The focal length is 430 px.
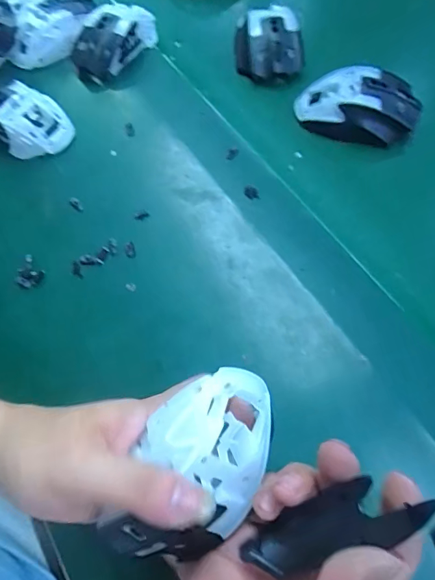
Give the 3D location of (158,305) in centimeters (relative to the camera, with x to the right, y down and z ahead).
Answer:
(-4.8, 1.2, 34.9)

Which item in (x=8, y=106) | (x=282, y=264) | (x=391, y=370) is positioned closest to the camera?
(x=391, y=370)

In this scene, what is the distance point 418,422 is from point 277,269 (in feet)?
0.510

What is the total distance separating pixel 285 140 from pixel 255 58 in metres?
0.113

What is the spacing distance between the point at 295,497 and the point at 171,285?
0.203m

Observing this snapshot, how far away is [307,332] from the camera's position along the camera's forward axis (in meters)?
0.334

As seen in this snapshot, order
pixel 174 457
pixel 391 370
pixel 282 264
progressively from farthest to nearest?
pixel 282 264, pixel 391 370, pixel 174 457

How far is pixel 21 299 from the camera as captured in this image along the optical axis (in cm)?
36.2

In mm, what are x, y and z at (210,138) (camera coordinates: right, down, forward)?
(-7, -149, 419)

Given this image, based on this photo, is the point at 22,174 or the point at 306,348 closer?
the point at 306,348

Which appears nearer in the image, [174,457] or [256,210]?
[174,457]

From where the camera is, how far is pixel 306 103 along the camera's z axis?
434mm

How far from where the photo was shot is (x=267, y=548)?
0.206 meters

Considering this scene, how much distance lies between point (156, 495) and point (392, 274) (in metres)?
0.266

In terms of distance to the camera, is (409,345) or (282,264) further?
(282,264)

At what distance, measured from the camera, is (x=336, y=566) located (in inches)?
6.57

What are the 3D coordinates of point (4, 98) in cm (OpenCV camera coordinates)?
(-20.8, -18.7, 41.9)

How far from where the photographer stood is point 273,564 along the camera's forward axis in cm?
20.1

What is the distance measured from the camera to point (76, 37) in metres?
0.467

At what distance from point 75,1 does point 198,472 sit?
522mm

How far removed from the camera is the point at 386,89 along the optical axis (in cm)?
40.7

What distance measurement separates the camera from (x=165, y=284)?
358mm

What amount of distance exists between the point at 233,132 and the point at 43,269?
0.725 feet
